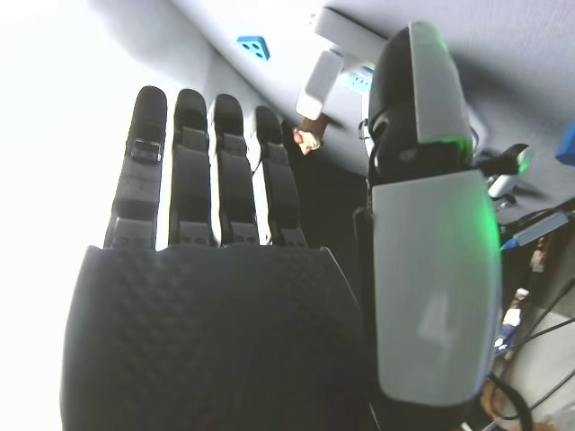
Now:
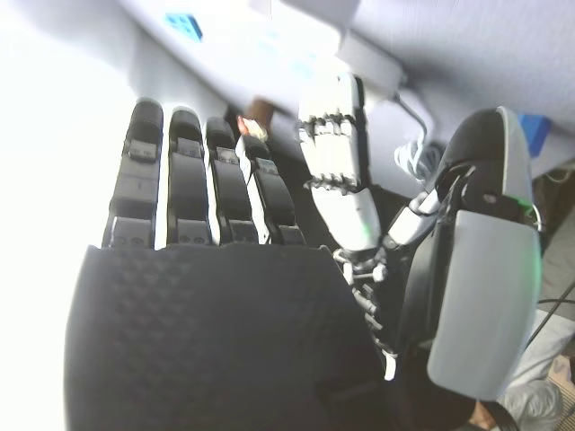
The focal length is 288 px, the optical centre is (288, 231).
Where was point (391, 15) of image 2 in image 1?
[447, 33]
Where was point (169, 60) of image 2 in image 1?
[235, 77]
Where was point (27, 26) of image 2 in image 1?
[126, 49]
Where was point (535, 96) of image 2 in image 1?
out of view
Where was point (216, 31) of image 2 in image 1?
[282, 51]
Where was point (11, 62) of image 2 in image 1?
[112, 78]
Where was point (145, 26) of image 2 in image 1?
[218, 48]
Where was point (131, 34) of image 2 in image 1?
[206, 55]
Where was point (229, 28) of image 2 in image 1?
[295, 48]
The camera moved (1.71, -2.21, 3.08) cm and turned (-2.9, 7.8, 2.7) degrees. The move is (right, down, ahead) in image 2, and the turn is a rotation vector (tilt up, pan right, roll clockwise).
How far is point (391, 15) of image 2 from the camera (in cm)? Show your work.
Same point in image 1: (447, 33)
Lens distortion: too large to triangulate
Estimated depth ≈ 23.2 cm
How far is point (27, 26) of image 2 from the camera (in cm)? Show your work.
Same point in image 1: (126, 49)
Lens distortion: too large to triangulate
Estimated depth ≈ 31.5 cm
